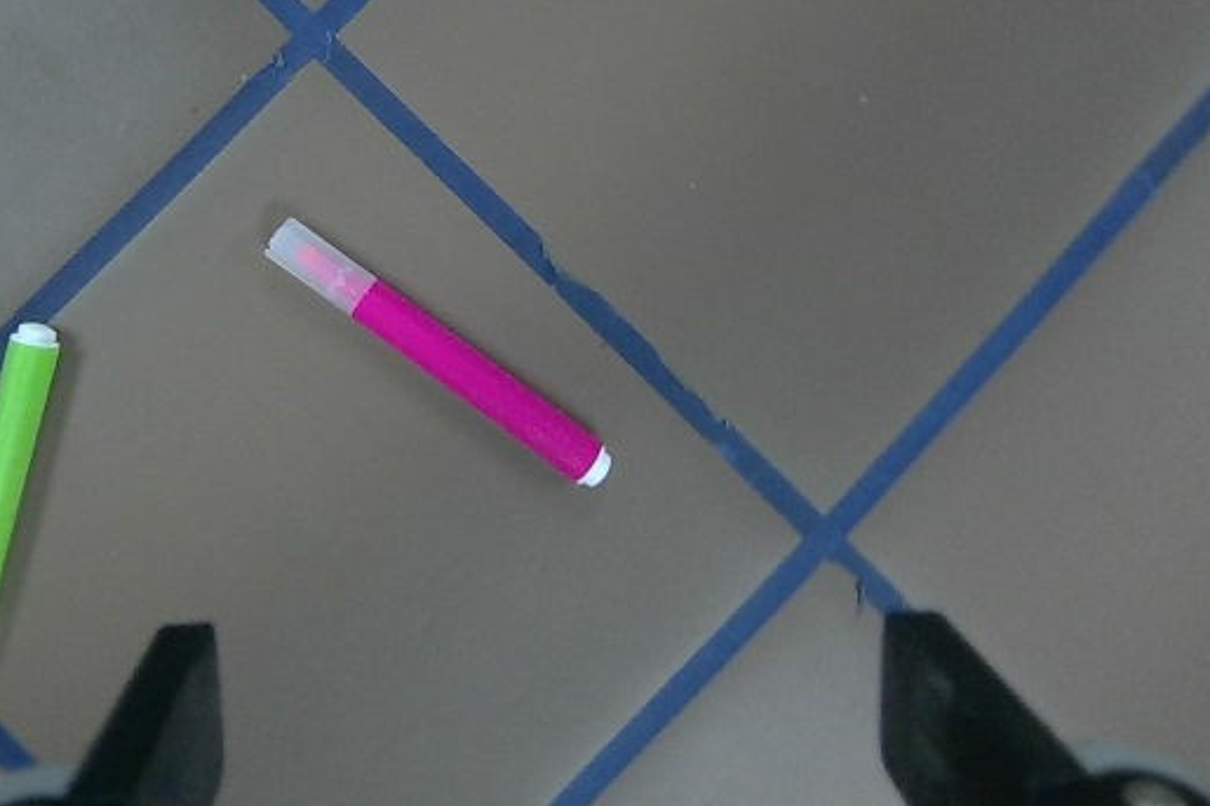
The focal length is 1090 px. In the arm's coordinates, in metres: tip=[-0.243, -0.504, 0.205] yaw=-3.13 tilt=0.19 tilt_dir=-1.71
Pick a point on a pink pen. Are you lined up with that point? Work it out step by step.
Pink pen: pixel (299, 250)
Where the gripper would land: (485, 469)
Offset right in the picture ≈ -0.060 m
Offset up in the picture ≈ 0.074 m
Picture right, in the arm's axes = (cos(yaw), sin(yaw)) = (cos(-3.13), sin(-3.13)) = (-1.000, -0.012)
Picture up, in the arm's axes = (-sin(yaw), cos(yaw)) = (0.012, -1.000)
Move = offset right × picture right + offset up × picture up = -0.060 × (-1.000, -0.012) + 0.074 × (0.012, -1.000) = (0.061, -0.073) m
New position = tip + move = (-0.243, -0.504) + (0.061, -0.073) = (-0.182, -0.577) m
Length of the move = √(0.061² + (-0.073)²) = 0.095 m
Lined up (within 0.02 m)? 0.095 ≥ 0.02, so no
